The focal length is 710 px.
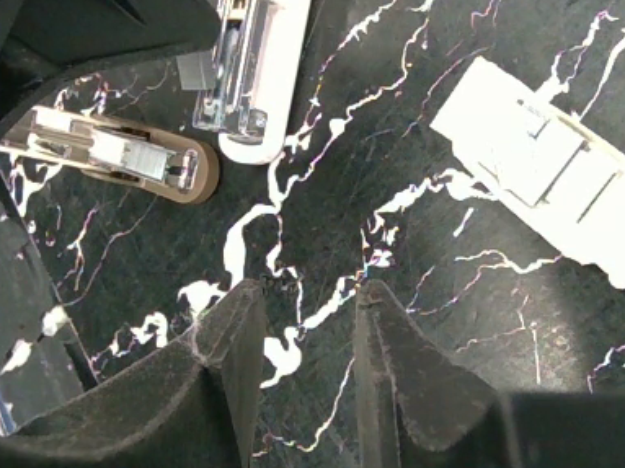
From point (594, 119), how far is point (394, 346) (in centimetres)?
14.3

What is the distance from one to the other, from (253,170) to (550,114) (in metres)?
0.13

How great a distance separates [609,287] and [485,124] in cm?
6.3

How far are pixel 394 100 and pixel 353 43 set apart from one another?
0.098 ft

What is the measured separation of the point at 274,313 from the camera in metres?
0.28

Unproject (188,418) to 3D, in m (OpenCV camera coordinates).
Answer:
(-0.014, 0.021, 0.082)

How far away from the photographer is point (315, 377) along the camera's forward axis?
27.1 centimetres

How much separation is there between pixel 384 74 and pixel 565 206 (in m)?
0.09

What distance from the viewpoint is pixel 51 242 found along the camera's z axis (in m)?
0.37

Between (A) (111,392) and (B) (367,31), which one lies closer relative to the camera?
(A) (111,392)

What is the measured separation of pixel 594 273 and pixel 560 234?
16mm

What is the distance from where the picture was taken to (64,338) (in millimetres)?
365

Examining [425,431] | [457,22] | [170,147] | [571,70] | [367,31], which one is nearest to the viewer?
[425,431]

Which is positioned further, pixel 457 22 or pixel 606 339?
pixel 457 22

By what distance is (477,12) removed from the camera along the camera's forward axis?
0.777 ft

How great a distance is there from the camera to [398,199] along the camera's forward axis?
253 millimetres

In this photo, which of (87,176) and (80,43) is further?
(87,176)

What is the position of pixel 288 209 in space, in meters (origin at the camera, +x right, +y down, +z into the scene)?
(-0.009, -0.010, 0.281)

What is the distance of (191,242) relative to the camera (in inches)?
12.30

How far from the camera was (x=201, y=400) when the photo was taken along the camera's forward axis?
0.09 meters

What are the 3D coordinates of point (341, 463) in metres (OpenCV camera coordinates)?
(0.011, 0.085, 0.264)

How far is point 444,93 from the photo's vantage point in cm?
24.3

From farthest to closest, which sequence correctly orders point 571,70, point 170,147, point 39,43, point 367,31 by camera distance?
point 170,147, point 367,31, point 571,70, point 39,43
